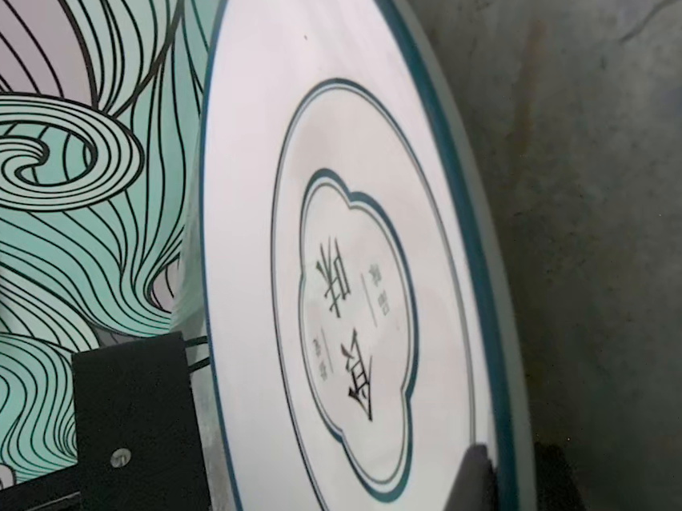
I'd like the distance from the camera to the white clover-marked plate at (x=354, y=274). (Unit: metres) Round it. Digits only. 0.16
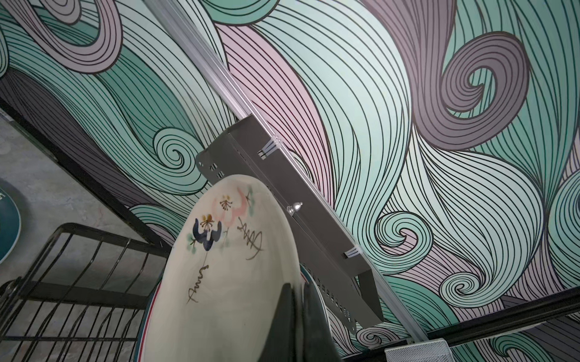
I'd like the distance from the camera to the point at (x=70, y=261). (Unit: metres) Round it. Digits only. 0.36
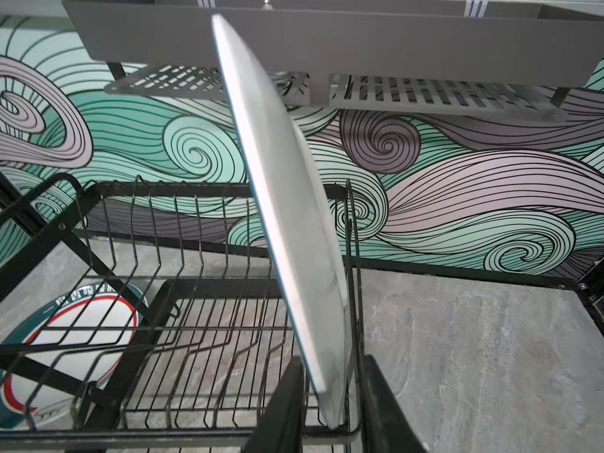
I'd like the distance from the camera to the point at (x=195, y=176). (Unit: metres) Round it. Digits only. 0.48
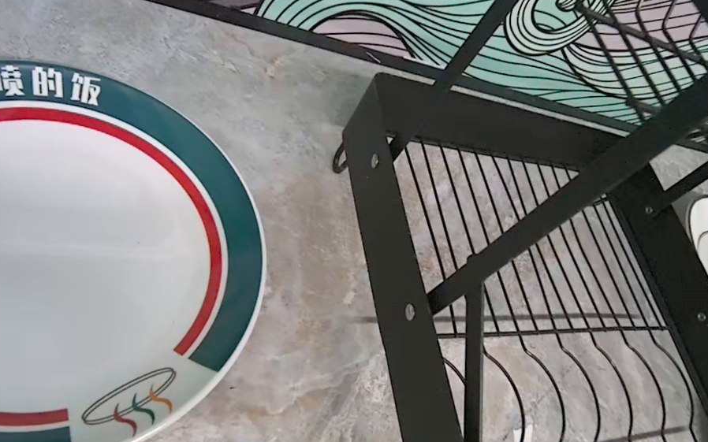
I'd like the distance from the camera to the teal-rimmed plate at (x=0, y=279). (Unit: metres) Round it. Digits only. 0.25
